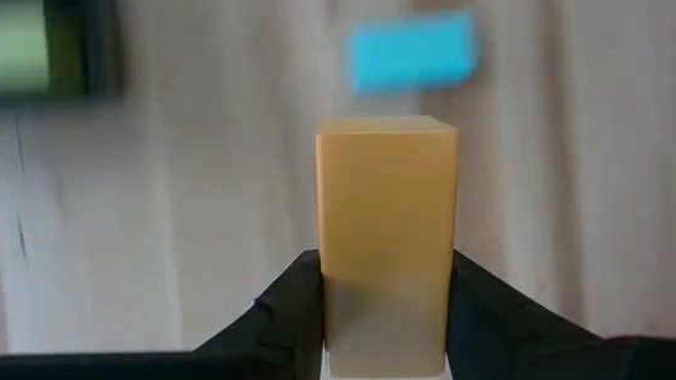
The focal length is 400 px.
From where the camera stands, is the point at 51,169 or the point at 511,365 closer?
the point at 511,365

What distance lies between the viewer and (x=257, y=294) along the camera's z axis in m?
0.209

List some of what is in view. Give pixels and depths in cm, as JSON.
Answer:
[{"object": "orange block", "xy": [386, 211], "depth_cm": 9.0}]

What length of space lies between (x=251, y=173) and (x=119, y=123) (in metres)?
0.072

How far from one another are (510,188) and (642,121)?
8.7 centimetres

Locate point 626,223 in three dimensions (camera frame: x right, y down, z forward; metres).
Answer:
(0.163, 0.019, 0.221)

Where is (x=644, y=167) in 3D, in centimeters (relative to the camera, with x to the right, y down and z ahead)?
(17.4, -1.3, 22.3)

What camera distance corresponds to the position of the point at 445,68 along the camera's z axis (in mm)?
203

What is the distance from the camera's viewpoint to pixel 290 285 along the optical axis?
0.082 meters

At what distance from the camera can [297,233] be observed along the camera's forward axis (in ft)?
0.693

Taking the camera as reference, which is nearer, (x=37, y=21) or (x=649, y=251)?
(x=37, y=21)

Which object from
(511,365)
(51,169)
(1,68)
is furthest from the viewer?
(51,169)

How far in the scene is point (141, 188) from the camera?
20.7 cm

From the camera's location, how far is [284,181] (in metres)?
0.211

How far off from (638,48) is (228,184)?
0.240m

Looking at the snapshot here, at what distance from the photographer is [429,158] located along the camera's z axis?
0.087 m

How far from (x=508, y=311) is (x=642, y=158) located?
213 mm

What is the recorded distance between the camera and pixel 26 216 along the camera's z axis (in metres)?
0.204
